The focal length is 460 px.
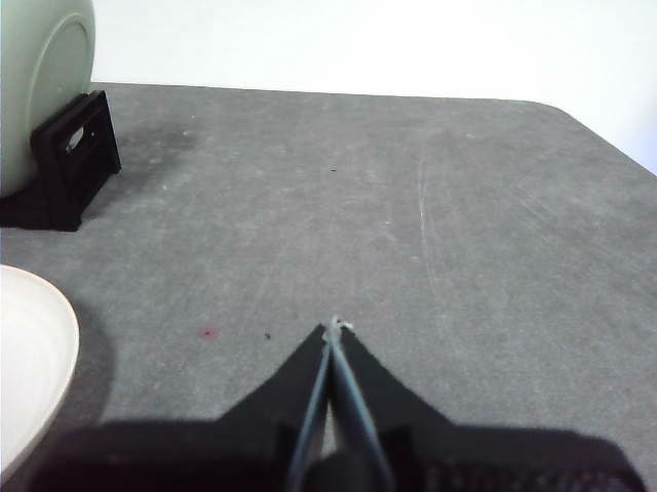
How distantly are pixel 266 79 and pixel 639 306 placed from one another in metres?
0.58

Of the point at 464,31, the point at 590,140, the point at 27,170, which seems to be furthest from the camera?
the point at 464,31

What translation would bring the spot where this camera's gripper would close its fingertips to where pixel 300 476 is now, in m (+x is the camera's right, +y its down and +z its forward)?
(-0.006, 0.014, -0.053)

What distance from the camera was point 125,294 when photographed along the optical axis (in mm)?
313

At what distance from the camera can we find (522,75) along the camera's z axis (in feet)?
2.37

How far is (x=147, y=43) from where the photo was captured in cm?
67.4

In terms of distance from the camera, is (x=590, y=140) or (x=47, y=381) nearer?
(x=47, y=381)

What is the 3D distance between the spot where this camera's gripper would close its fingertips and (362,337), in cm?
16.3

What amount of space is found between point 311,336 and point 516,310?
245mm

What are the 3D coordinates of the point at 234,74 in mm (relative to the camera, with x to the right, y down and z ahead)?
(-155, -259, 704)

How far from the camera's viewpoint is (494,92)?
29.00 inches

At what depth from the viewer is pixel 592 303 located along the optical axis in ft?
1.09

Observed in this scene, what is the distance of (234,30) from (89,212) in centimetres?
39.9

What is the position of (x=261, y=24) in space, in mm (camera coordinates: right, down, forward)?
(-108, -317, 666)

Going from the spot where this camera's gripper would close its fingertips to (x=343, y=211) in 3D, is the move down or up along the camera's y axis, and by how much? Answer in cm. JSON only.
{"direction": "up", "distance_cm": 5.6}

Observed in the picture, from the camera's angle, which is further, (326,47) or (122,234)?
(326,47)

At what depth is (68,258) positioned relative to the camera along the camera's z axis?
341 mm

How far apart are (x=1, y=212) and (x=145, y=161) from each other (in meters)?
0.15

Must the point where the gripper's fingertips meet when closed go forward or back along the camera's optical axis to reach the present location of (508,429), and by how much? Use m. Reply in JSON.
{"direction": "back", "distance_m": 0.075}

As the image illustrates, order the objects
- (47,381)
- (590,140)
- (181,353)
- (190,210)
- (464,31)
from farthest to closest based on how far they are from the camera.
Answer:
(464,31) > (590,140) > (190,210) > (181,353) > (47,381)

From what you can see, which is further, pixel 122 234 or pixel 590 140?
pixel 590 140

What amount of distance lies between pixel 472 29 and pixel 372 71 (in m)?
0.16

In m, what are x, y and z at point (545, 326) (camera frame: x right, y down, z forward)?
(0.139, 0.055, 0.310)

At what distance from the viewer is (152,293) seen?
0.31 meters

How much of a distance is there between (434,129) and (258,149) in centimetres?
24.5

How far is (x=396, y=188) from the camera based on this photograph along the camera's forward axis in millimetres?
469

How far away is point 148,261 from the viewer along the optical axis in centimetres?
34.3
